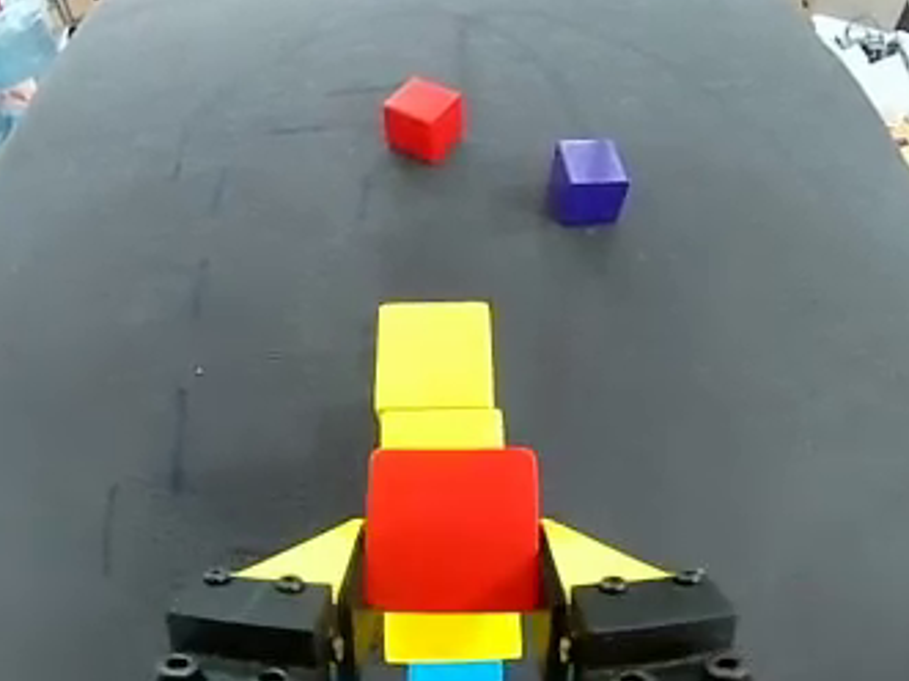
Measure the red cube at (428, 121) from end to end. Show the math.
True size: about 4.3 cm
Edge pixels: (386, 108), (462, 133)
Size in pixels = sqrt((462 - 386)^2 + (133 - 108)^2) = 80 px
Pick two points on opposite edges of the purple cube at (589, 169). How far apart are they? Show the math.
True size: about 4.1 cm
Edge pixels: (589, 141), (589, 223)
Size in pixels = 223 - 141 = 82 px
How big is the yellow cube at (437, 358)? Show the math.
True size: about 3.0 cm
Edge pixels: (377, 358), (492, 358)
Size in pixels = 492 - 377 = 115 px
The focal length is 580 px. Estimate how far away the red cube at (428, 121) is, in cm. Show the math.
Depth = focal length * true size / size in pixels = 580 * 4.3 / 80 = 31.2 cm
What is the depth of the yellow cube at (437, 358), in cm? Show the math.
Depth = focal length * true size / size in pixels = 580 * 3.0 / 115 = 15.1 cm
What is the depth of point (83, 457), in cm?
22.3
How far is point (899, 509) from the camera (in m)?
0.20
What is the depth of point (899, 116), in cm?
146.7
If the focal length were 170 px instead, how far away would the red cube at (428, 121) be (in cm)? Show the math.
Depth = focal length * true size / size in pixels = 170 * 4.3 / 80 = 9.1 cm
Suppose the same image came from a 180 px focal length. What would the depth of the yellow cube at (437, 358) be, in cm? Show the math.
Depth = focal length * true size / size in pixels = 180 * 3.0 / 115 = 4.7 cm
